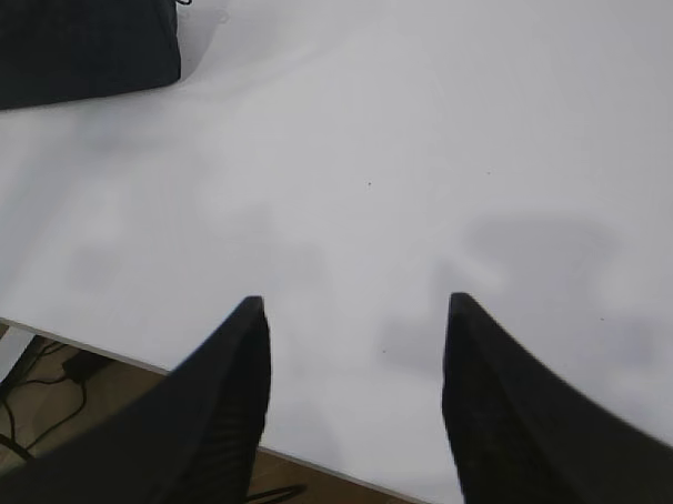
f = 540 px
* **claw alignment to the lunch bag near column 83, row 32:** 21 cm to the left, then 3 cm up.
* **the lunch bag near column 83, row 32 ahead of fingertips along the tool axis:** 36 cm.
